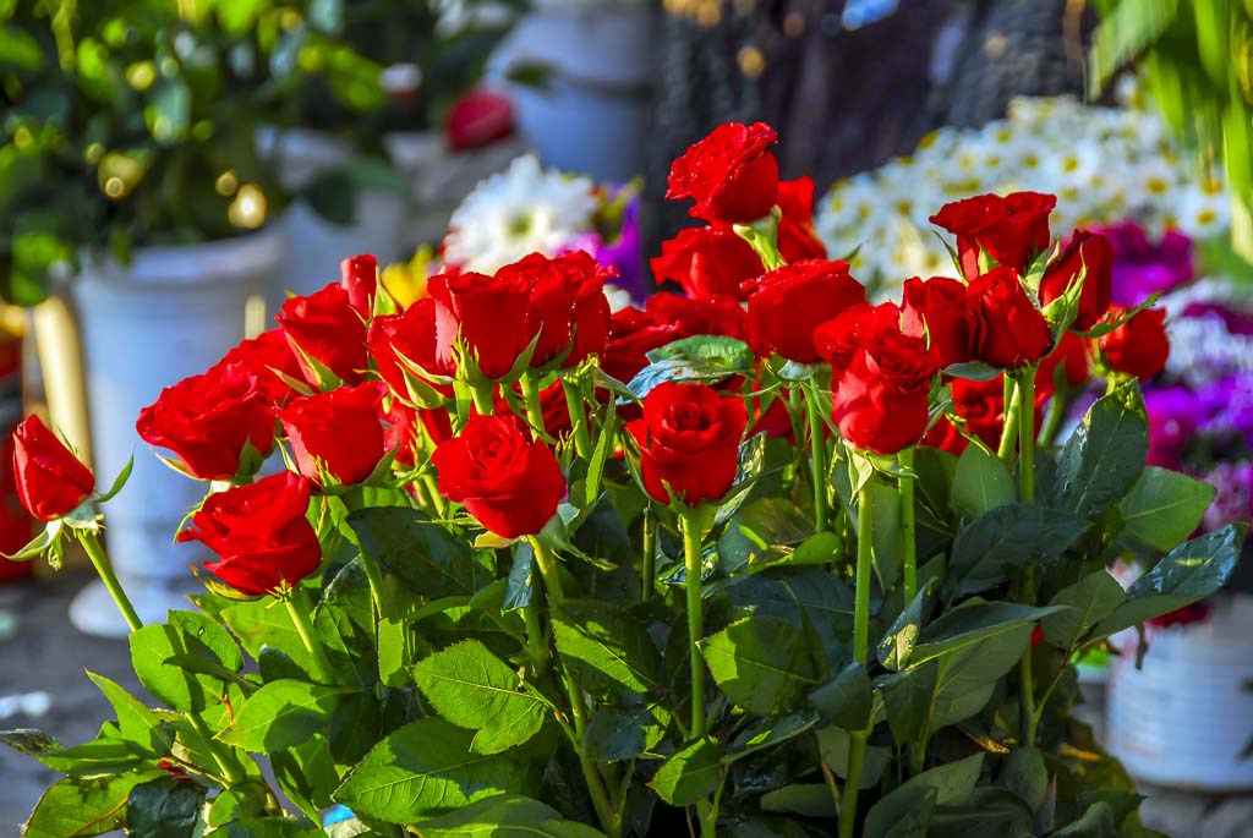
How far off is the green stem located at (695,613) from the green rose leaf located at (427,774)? approximately 12.4 centimetres
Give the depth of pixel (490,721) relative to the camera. approximately 91.2 centimetres
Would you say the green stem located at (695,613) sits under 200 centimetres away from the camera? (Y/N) Y
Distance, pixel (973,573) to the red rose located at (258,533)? approximately 28.4 centimetres
